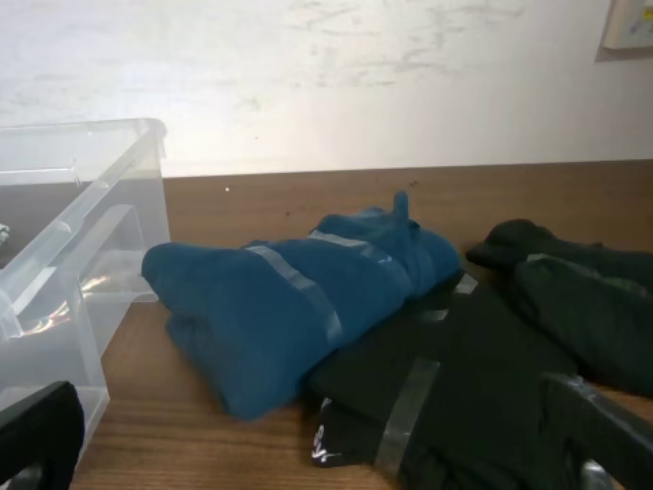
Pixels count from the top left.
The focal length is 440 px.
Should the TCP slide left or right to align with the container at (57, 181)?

Easy: left.

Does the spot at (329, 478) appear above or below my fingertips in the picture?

The spot at (329, 478) appears below the fingertips in the picture.

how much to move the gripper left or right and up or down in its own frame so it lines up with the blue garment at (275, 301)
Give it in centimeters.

Go 1.0 cm left and 7.0 cm down.

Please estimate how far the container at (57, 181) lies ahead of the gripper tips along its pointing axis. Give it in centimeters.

30.2 cm ahead.

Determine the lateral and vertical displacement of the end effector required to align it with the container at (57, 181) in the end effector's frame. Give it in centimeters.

It's 20.8 cm left and 4.0 cm down in the gripper's frame.

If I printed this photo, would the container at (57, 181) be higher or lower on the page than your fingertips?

In the photo, the container at (57, 181) appears higher than the fingertips.

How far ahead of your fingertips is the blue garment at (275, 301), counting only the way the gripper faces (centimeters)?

Estimated 15.4 cm.

